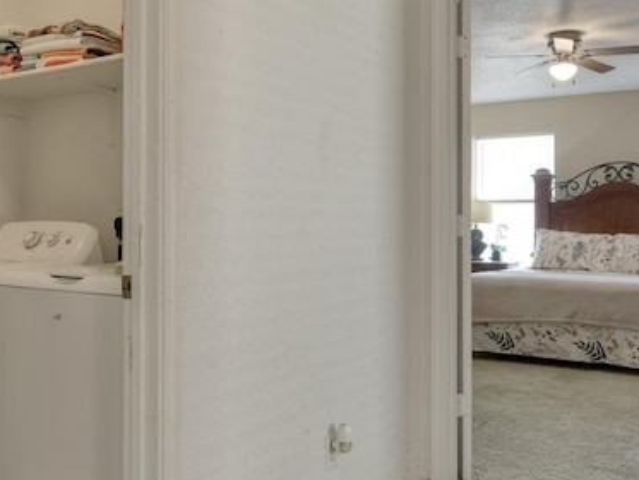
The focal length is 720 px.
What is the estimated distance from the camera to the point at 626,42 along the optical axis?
5.37 meters

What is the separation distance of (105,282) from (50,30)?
1269mm

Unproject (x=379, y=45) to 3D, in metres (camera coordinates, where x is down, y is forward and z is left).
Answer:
(-0.69, 2.54, -0.21)

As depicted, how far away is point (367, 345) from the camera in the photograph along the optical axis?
96.8 inches

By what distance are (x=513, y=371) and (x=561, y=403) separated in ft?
3.01

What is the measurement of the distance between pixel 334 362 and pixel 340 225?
431 millimetres

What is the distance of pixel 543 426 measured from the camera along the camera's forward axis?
3.74 metres

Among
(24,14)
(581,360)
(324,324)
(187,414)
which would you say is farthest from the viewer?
(581,360)

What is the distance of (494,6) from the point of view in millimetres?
4417

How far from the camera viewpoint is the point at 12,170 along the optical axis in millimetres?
3185

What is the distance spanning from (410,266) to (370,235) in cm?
33

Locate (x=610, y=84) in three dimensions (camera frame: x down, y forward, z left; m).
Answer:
(-1.45, 6.90, -2.71)

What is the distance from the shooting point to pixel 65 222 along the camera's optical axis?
9.51ft

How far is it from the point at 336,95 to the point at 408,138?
54 cm

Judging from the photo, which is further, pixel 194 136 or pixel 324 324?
pixel 324 324

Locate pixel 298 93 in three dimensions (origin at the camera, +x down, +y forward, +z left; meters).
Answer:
(-0.43, 2.09, 0.06)

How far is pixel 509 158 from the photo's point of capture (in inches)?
308

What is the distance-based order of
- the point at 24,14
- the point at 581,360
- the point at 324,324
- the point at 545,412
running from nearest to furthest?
1. the point at 324,324
2. the point at 24,14
3. the point at 545,412
4. the point at 581,360

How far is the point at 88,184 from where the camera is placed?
3002 mm

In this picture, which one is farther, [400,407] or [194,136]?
[400,407]

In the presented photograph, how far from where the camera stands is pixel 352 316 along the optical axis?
2.37 metres

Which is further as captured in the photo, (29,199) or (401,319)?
(29,199)

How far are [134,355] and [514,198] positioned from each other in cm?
660
